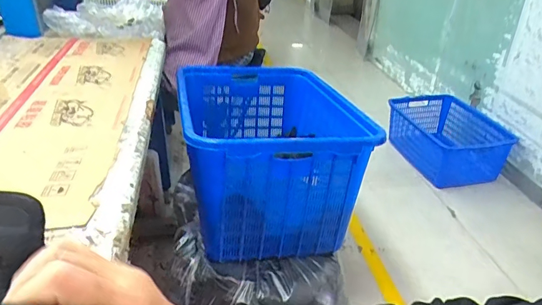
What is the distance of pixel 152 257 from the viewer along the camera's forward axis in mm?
1755

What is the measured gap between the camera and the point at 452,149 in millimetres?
2009

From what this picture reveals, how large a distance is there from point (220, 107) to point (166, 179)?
363 millimetres

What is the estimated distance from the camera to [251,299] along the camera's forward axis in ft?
3.669

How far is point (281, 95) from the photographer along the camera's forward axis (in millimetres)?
1708

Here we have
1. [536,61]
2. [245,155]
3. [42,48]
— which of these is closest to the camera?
[245,155]

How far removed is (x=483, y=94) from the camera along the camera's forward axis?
7.511 feet

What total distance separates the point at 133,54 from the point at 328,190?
0.744 metres

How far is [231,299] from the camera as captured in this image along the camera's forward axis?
3.652ft

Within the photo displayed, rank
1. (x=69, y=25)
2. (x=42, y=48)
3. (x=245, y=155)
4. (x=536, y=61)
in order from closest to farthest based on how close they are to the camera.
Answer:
(x=245, y=155) → (x=42, y=48) → (x=69, y=25) → (x=536, y=61)

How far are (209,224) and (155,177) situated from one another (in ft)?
2.141

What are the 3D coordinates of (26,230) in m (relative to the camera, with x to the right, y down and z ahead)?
(-0.260, 0.083, 0.456)

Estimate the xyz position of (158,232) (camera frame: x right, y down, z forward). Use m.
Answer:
(-0.458, 0.328, 1.752)

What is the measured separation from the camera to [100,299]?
0.224 metres

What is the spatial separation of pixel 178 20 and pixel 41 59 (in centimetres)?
54.7

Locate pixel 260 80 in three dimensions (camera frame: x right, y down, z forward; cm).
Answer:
(-4.3, -28.4, 168.7)

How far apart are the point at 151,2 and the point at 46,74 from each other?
1068 mm

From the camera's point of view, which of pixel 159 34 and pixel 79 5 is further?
pixel 79 5

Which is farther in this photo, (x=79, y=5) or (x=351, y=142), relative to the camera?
(x=79, y=5)

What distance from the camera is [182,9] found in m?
1.608

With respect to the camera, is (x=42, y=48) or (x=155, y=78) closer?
(x=155, y=78)

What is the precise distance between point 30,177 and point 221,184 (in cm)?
42.1

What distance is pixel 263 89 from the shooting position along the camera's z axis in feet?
5.554
